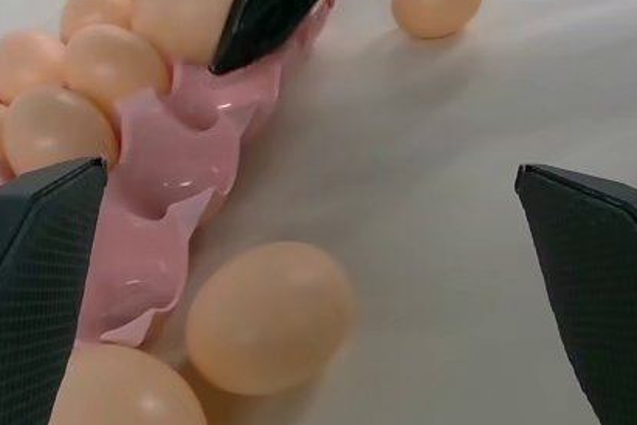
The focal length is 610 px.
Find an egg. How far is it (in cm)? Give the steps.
Pixel: (267, 321)
Opposite edges: (190, 359), (347, 281)
Size in the image = √((347 - 190)² + (359 - 281)²) = 175 px
Actual size ≈ 5.1 cm
Distance from the camera = focal length · actual size / size in the image = 610 · 5.1 / 175 = 17.8 cm
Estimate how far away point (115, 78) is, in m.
0.237
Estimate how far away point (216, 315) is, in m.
0.178
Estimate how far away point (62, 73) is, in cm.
25.2
